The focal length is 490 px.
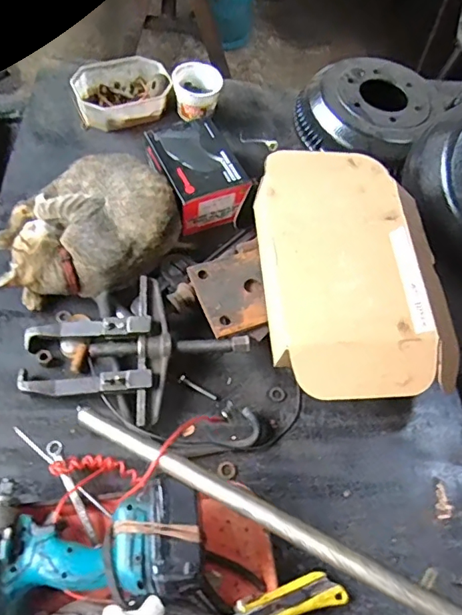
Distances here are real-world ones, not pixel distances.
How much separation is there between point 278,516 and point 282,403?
233 millimetres

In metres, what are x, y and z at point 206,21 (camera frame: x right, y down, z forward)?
(-0.078, -0.916, 1.568)

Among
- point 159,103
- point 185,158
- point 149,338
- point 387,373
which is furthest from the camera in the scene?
point 159,103

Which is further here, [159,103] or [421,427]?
[159,103]

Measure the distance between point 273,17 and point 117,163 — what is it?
156.6 centimetres

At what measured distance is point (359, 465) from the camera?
0.656 meters

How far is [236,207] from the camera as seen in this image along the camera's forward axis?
803mm

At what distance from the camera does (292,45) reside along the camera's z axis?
1970mm

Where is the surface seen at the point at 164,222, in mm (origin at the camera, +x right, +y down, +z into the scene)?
(-100, -128, 735)

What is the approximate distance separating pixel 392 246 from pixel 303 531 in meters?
0.397

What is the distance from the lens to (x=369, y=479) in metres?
0.648

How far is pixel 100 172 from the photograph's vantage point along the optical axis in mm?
766

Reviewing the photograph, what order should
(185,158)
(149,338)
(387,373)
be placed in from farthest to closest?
(185,158), (149,338), (387,373)

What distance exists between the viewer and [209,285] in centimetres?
72.1

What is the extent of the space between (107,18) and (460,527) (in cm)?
195.4

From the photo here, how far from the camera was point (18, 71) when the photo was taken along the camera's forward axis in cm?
181.0

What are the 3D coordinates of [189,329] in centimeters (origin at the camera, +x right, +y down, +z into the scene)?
(-6.3, 3.3, 75.2)

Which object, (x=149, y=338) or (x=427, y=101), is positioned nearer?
(x=149, y=338)

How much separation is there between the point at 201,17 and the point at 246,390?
1.333 meters

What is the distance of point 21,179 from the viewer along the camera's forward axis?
33.00 inches

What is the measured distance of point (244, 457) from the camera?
2.141 feet

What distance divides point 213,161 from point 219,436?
436 millimetres

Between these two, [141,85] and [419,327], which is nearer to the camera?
[419,327]
